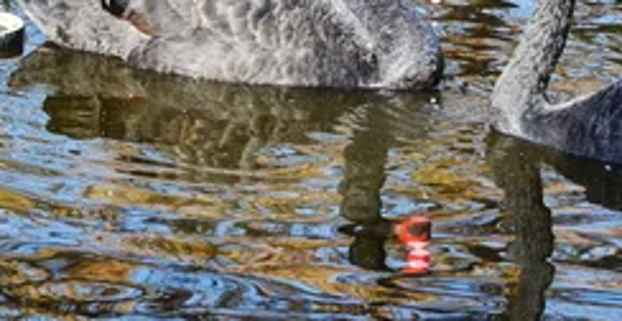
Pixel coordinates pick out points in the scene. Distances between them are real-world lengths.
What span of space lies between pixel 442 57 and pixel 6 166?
1.70 metres

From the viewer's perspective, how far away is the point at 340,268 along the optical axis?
19.6ft

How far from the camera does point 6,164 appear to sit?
21.7 ft

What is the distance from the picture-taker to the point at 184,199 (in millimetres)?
6426

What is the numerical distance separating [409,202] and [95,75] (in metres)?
1.62

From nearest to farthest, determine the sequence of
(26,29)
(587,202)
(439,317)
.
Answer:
(439,317) → (587,202) → (26,29)

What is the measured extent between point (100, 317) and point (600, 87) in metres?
2.46

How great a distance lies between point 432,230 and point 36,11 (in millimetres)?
2143

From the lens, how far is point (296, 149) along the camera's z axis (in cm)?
706

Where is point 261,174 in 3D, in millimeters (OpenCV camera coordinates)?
(-143, 40, 6747)

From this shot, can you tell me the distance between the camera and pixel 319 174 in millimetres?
6758

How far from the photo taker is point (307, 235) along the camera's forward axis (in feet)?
20.3

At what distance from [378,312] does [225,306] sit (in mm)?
373

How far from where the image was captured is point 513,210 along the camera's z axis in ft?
21.6

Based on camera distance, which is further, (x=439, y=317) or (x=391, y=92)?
(x=391, y=92)

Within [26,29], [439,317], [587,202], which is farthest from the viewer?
[26,29]

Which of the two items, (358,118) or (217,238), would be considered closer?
(217,238)

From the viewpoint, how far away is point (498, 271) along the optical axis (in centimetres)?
602

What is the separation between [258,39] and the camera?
7.64 m

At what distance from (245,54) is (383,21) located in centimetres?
47

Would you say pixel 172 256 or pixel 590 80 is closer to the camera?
pixel 172 256

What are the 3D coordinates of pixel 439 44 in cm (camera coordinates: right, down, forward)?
(43, -39, 781)

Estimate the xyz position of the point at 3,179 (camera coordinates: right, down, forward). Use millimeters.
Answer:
(-846, 52, 6459)
